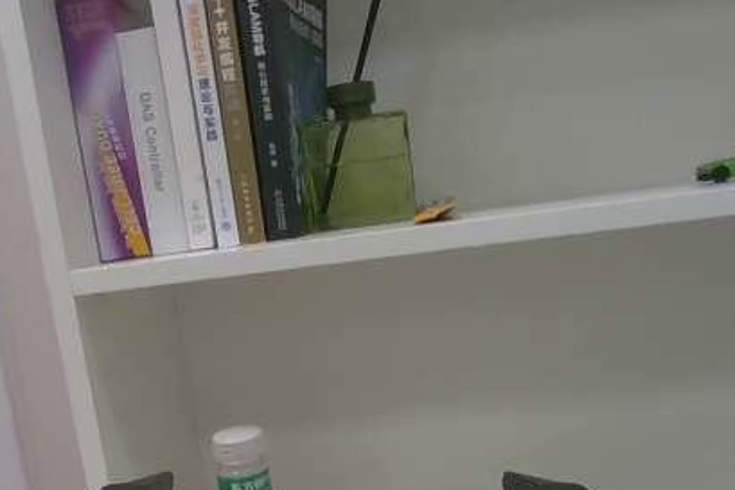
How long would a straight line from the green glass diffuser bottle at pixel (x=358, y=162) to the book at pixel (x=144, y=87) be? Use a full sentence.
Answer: Going straight from the green glass diffuser bottle at pixel (x=358, y=162) to the book at pixel (x=144, y=87) covers 18 cm.
